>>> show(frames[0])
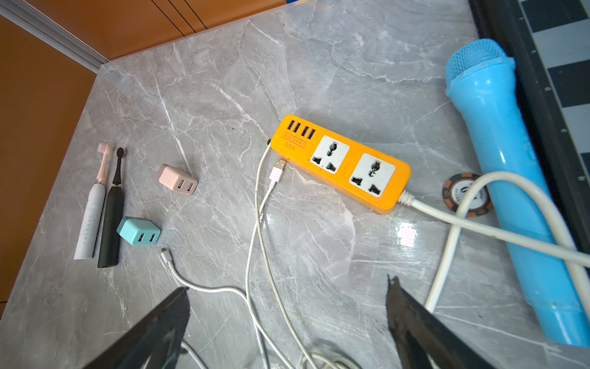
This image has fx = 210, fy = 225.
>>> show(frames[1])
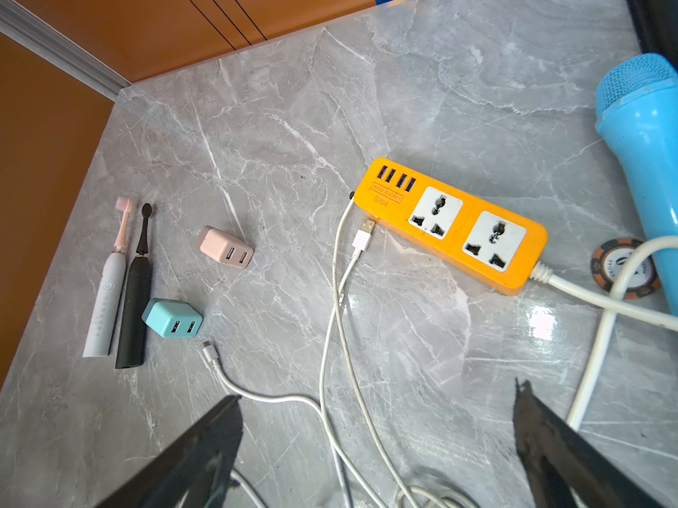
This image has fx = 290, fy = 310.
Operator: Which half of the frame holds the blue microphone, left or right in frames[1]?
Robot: right
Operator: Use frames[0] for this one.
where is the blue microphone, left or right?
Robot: right
